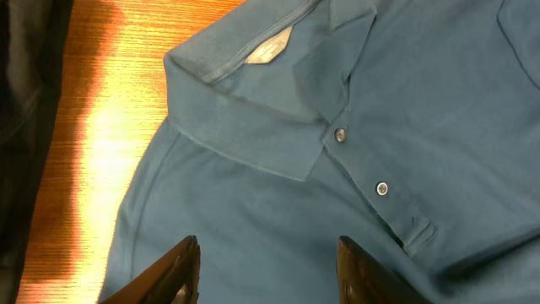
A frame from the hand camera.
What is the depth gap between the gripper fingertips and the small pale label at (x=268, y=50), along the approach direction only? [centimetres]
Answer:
17.8 centimeters
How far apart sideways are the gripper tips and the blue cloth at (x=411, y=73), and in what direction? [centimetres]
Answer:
right by 13.1 centimeters
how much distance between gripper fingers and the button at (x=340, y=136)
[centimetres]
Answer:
16.6 centimeters
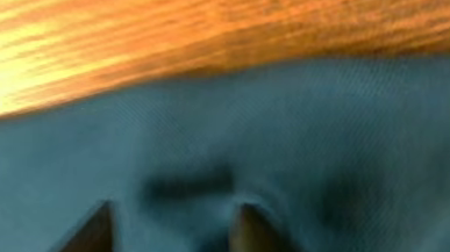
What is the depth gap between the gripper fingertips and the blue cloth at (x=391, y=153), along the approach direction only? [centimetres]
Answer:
1.7 centimeters
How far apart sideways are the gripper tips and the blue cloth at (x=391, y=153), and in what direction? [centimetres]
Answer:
right by 5.9 centimeters
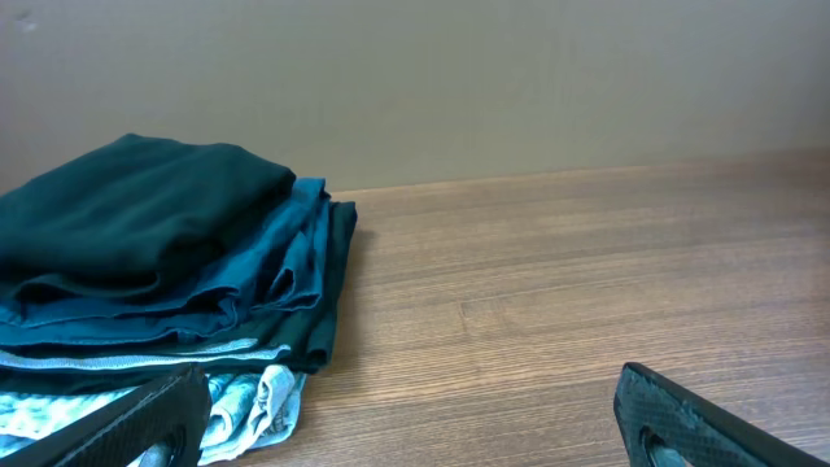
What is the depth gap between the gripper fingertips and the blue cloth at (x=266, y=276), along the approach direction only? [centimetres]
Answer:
19.0 centimeters
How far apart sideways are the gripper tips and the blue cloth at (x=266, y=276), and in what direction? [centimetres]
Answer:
left by 10.8 centimeters
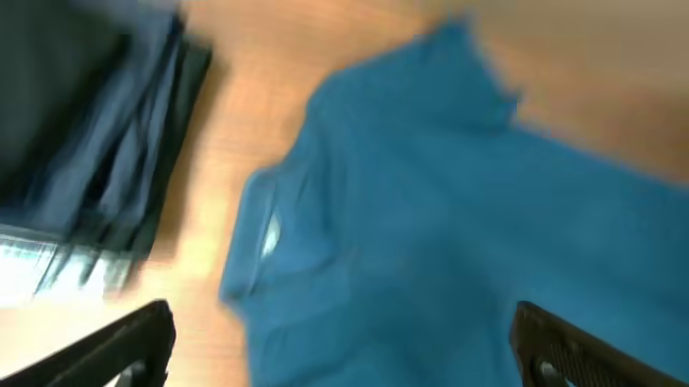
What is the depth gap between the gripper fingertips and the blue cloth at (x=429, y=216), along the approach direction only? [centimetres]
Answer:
31.7 centimeters
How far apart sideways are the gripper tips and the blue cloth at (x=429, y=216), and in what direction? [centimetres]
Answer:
right by 10.7 centimeters
